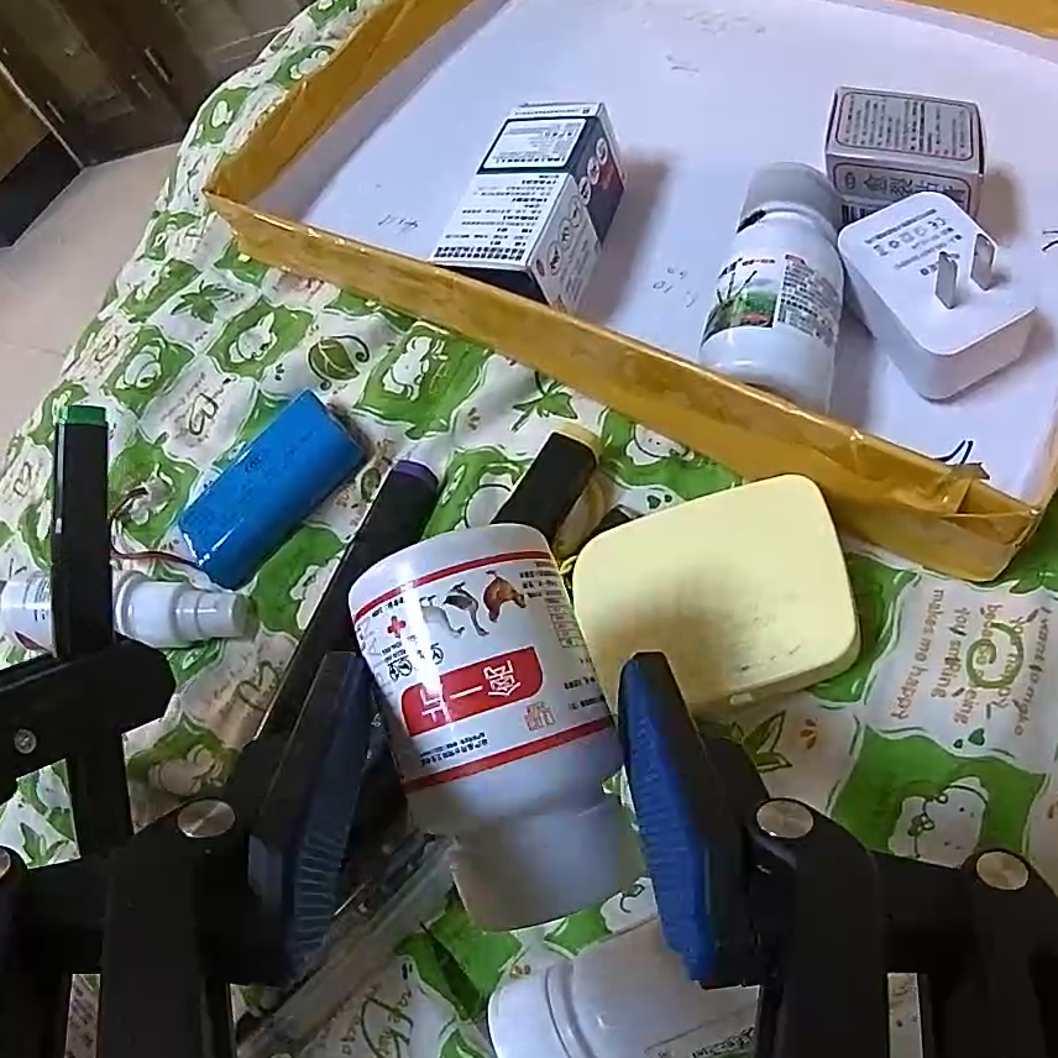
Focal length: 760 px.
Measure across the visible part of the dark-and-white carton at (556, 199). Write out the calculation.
True size ≈ 4.5 cm
Edges: (477, 167), (610, 222)
Size in the image = √((610 − 477)² + (222 − 167)²) = 144 px
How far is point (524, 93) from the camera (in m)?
0.295
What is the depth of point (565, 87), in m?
0.287
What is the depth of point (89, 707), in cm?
14.0
